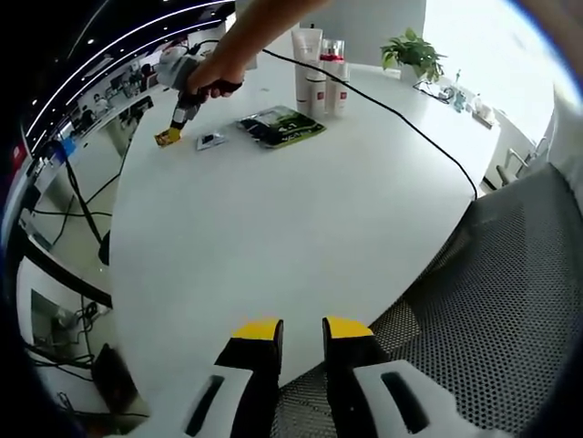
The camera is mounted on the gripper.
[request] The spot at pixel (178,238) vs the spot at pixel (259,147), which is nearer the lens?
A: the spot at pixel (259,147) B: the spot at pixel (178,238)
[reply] B
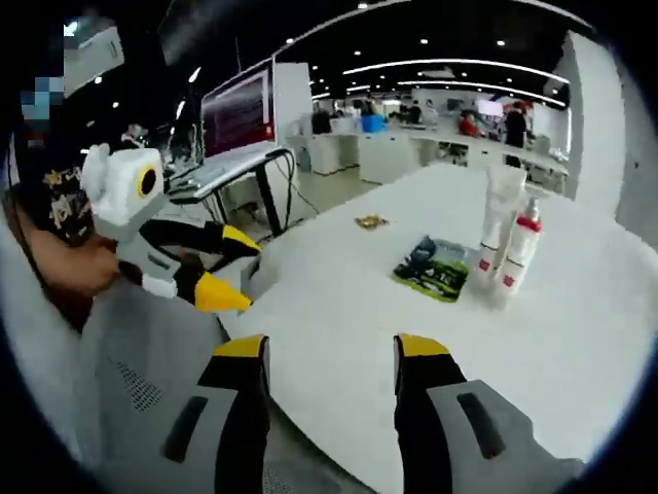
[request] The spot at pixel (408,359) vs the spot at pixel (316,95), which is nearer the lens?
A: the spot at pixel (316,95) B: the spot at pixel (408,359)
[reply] B
